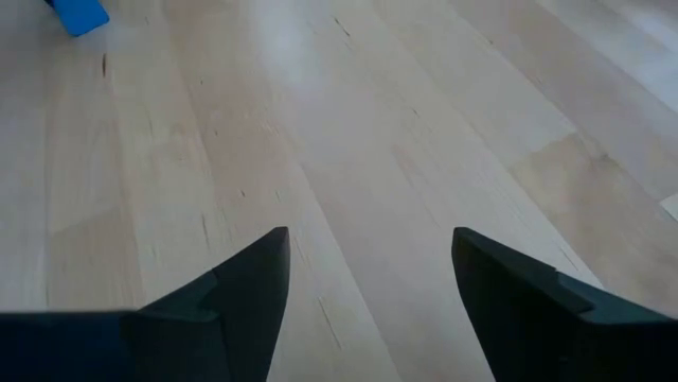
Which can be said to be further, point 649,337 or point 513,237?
point 513,237

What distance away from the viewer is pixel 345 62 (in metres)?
0.220

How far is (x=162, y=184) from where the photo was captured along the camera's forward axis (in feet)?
0.624

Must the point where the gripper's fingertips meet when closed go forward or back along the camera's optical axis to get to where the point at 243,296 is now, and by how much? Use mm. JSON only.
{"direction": "back", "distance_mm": 43}

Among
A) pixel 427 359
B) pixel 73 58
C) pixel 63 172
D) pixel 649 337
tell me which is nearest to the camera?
pixel 649 337

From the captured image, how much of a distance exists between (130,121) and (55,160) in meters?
0.049

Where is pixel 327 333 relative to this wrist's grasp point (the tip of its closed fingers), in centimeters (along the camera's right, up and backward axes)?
(-1.5, -4.2, -3.5)

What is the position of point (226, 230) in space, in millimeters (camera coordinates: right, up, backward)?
(-56, -20, -173)

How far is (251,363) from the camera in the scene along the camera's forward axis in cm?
7.3

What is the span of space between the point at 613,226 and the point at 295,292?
0.146 metres

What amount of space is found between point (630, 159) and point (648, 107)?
0.037 metres

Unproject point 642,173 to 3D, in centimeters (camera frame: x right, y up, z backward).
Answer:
(14.6, 0.8, -16.3)

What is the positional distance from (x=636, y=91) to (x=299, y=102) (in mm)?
187

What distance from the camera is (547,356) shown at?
0.066m

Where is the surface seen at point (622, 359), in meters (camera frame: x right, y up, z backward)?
(0.042, -0.025, -0.051)

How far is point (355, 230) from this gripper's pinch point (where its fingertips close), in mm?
56

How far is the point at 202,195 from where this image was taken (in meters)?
0.184

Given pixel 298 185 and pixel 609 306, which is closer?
pixel 609 306

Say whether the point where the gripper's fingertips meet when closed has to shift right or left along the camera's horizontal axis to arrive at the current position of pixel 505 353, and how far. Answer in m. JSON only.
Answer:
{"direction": "right", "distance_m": 0.028}

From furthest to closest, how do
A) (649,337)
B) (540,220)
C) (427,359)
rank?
(540,220), (427,359), (649,337)

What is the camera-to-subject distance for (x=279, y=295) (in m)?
0.091

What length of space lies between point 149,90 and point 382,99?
15.4cm

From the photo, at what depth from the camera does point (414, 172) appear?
0.177m

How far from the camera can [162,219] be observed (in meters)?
0.179

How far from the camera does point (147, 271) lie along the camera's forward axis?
0.546 feet

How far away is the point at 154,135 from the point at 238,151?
5.8cm

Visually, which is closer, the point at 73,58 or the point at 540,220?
the point at 540,220
